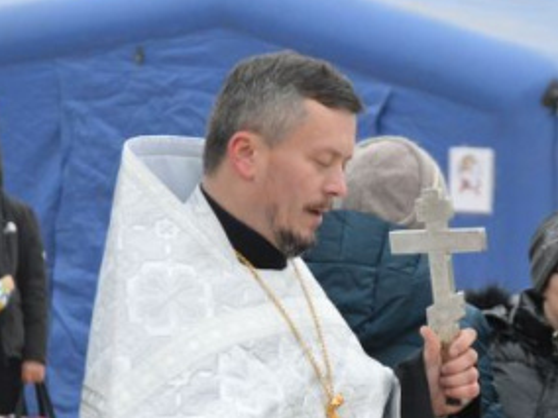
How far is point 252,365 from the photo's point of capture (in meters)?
3.86

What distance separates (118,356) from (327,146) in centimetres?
57

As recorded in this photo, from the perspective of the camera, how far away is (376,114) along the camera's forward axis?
1119 centimetres

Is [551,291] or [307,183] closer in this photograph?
[307,183]

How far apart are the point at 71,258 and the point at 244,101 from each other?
877cm

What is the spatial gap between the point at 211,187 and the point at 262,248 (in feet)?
0.51

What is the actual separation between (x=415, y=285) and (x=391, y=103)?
6.82 meters

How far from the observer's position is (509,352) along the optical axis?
5.13m

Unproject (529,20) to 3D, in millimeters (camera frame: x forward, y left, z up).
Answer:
(12524, -1554, 1171)

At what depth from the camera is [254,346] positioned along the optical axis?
3.87 meters

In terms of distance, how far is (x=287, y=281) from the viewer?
4.02m

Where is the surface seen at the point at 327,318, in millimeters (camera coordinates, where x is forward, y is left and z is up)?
(4057, -97, -221)

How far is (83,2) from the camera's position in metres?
12.6

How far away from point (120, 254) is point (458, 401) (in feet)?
2.57

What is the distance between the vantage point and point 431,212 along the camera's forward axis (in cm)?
422

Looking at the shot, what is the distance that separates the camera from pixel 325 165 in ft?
12.9

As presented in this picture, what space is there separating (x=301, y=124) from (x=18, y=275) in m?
6.41

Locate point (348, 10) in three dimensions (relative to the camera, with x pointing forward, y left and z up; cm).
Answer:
(1139, -39, 111)

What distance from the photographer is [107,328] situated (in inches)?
152
